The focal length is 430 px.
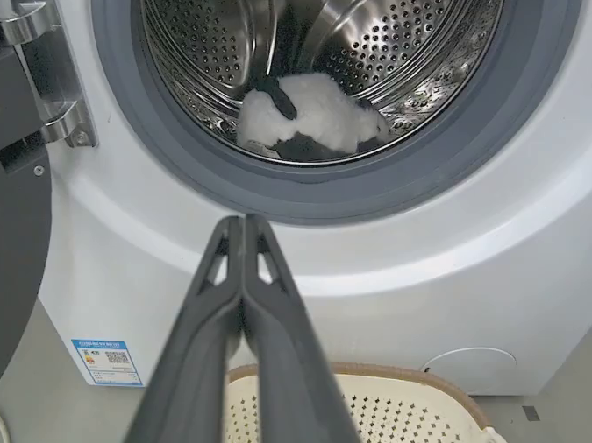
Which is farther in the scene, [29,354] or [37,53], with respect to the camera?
[29,354]

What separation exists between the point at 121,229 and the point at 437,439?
0.42m

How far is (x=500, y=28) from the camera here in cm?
36.3

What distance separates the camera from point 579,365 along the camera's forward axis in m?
0.67

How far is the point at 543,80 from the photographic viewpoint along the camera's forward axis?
1.144 feet

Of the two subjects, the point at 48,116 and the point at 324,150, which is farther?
the point at 324,150

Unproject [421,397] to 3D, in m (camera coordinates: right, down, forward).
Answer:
(0.139, 0.196, 0.491)

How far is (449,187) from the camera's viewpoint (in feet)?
1.33

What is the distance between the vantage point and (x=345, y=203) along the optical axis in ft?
1.36

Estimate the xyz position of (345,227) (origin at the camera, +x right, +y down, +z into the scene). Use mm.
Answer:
(48, 5, 434)

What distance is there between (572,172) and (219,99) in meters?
0.36

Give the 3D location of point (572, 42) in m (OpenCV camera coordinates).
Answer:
(0.203, -0.133, 0.336)

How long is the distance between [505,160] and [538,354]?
279 mm

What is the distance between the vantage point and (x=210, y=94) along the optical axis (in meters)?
0.49

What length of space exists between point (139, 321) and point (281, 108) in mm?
307

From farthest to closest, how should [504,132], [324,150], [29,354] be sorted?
[29,354] > [324,150] > [504,132]

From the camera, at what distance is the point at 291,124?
0.51 metres

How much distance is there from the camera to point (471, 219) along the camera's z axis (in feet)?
1.40

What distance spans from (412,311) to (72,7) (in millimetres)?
424

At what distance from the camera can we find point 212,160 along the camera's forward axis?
426 millimetres

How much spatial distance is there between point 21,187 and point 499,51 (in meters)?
0.40

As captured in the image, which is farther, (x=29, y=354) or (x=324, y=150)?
(x=29, y=354)

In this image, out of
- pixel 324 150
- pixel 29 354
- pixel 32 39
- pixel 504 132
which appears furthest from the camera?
pixel 29 354
